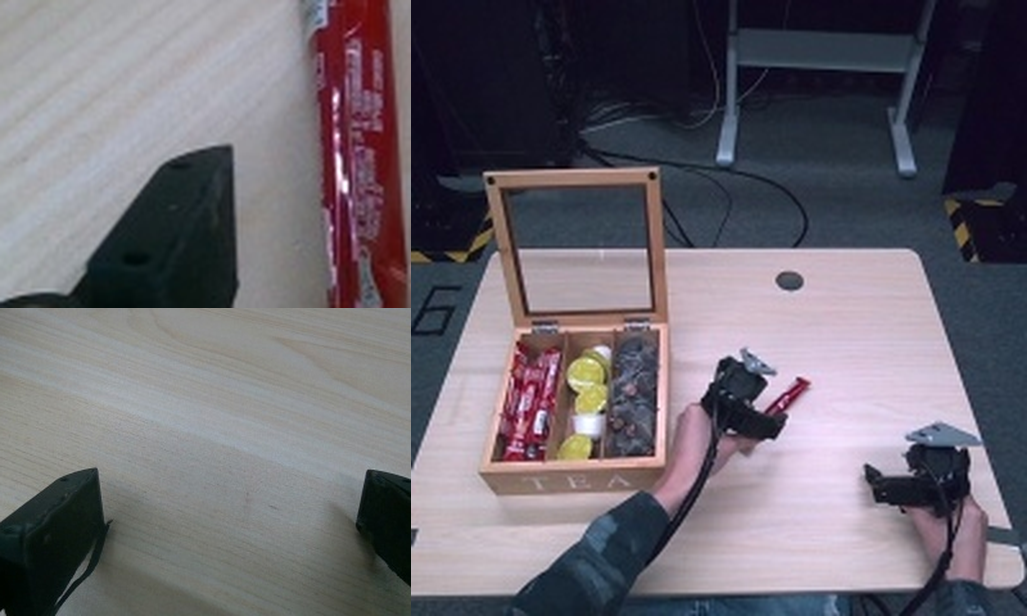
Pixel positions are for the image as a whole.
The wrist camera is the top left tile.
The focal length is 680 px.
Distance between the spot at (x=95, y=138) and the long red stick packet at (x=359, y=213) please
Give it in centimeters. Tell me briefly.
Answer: Just about 6.4 cm.
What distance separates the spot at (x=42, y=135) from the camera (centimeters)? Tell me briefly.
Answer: About 16.4 cm.
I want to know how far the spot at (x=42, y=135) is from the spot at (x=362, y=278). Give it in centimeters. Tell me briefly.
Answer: Roughly 8.1 cm in a straight line.
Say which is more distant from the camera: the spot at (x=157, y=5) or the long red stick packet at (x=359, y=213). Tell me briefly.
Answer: It's the spot at (x=157, y=5).
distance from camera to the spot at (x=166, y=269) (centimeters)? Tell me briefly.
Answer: 7.5 cm.
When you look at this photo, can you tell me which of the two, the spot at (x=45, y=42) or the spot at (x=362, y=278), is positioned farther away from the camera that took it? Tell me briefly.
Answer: The more distant is the spot at (x=45, y=42).
